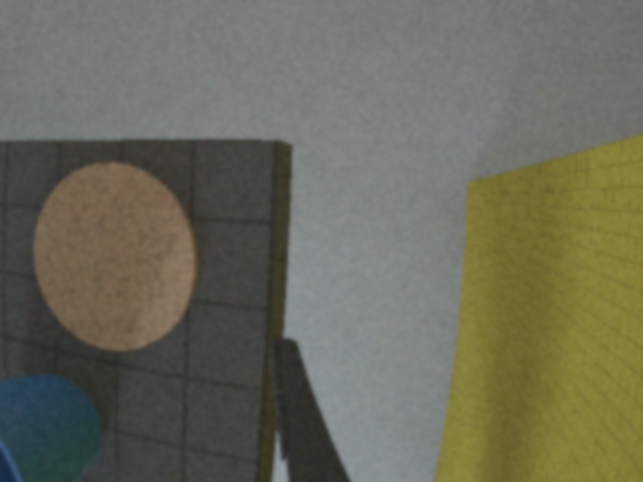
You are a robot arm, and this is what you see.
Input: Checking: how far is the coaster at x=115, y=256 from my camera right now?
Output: 0.232 m
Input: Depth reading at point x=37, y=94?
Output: 1.198 m
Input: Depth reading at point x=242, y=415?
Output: 0.232 m
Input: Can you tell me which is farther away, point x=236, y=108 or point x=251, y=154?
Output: Point x=236, y=108
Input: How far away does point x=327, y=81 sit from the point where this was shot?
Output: 1.077 m
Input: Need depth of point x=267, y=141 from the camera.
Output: 0.221 m
